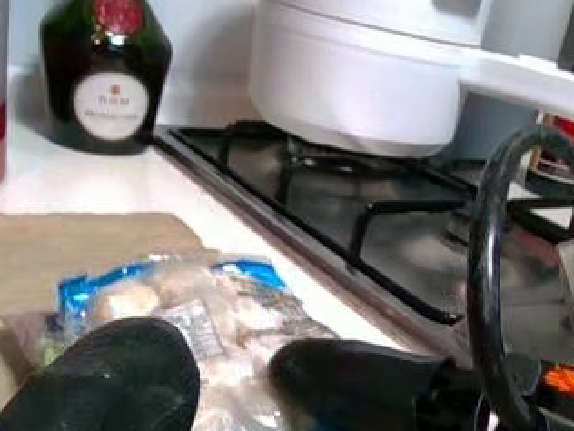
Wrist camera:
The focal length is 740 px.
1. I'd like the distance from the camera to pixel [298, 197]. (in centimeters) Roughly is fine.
approximately 56 centimeters
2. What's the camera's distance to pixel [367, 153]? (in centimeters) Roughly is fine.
approximately 59 centimeters
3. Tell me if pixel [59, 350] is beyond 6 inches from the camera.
yes
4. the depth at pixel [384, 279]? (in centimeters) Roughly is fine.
approximately 43 centimeters
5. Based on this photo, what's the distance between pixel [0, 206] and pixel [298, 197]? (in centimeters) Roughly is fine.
approximately 20 centimeters
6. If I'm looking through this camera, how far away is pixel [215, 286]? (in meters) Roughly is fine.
approximately 0.29 meters
